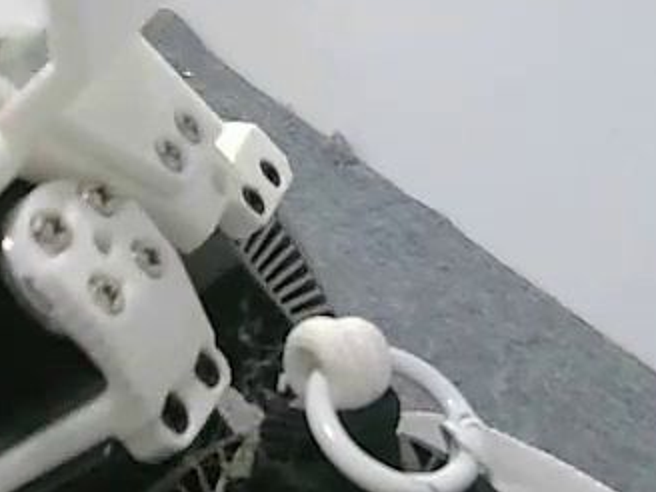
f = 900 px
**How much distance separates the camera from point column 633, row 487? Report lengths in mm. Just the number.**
446

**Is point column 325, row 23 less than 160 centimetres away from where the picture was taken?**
yep

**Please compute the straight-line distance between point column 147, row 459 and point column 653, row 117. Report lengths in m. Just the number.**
0.483

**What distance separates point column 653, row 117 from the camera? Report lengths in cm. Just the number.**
54.1

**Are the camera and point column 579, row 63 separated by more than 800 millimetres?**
nope

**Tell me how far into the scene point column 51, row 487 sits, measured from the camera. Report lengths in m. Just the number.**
0.124

